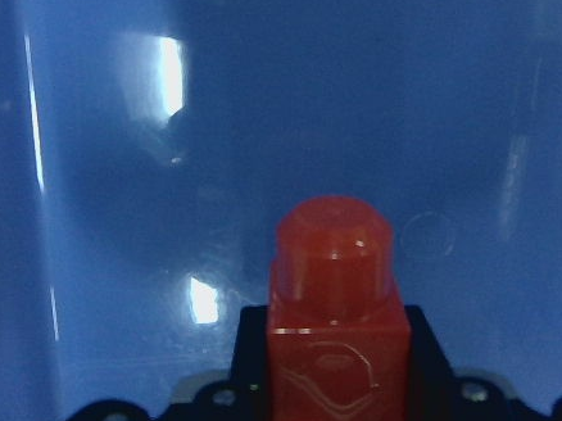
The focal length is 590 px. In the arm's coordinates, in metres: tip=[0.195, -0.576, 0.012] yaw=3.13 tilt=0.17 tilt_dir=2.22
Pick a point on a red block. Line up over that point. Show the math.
Red block: at (336, 326)
Going straight down, the gripper lands at: (330, 342)
Offset right in the picture: about -0.003 m
Offset up in the picture: about 0.023 m
Picture right, in the arm's axes = (cos(yaw), sin(yaw)) = (cos(3.13), sin(3.13)) = (-1.000, 0.012)
Picture up, in the arm's axes = (-sin(yaw), cos(yaw)) = (-0.012, -1.000)
Move = offset right * picture right + offset up * picture up = -0.003 * (-1.000, 0.012) + 0.023 * (-0.012, -1.000) = (0.003, -0.023) m
New position = tip + move = (0.195, -0.576) + (0.003, -0.023) = (0.198, -0.599) m
Distance to move = sqrt(0.003^2 + (-0.023)^2) = 0.023 m
Lined up already (within 0.02 m)? 0.023 >= 0.02, so no
